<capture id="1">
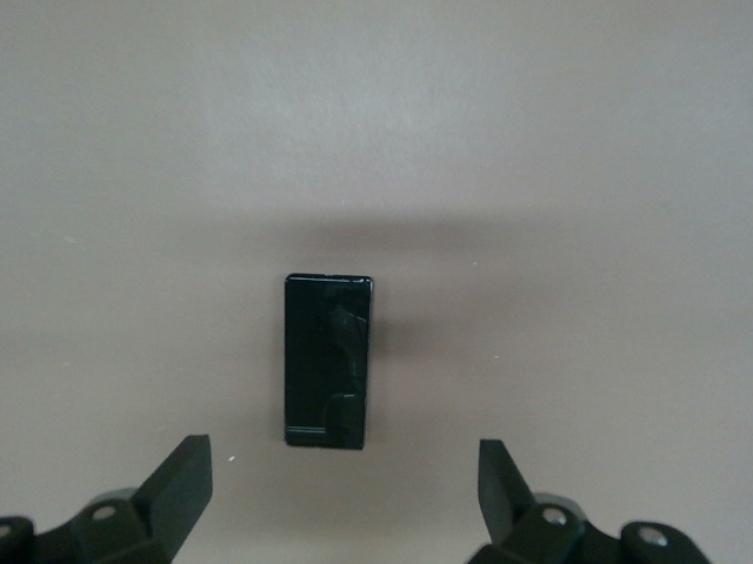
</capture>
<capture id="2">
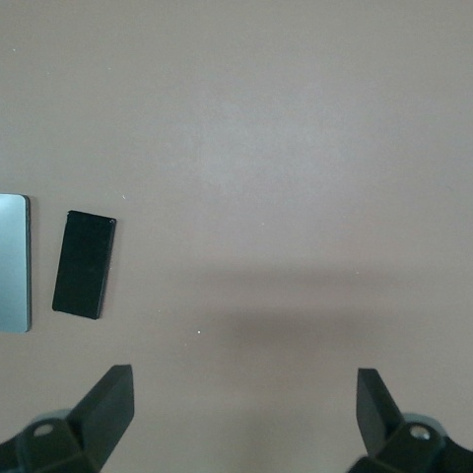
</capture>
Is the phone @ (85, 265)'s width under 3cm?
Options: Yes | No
No
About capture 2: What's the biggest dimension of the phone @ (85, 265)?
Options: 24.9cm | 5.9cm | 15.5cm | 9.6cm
15.5cm
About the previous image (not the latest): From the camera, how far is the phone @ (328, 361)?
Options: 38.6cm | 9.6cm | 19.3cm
38.6cm
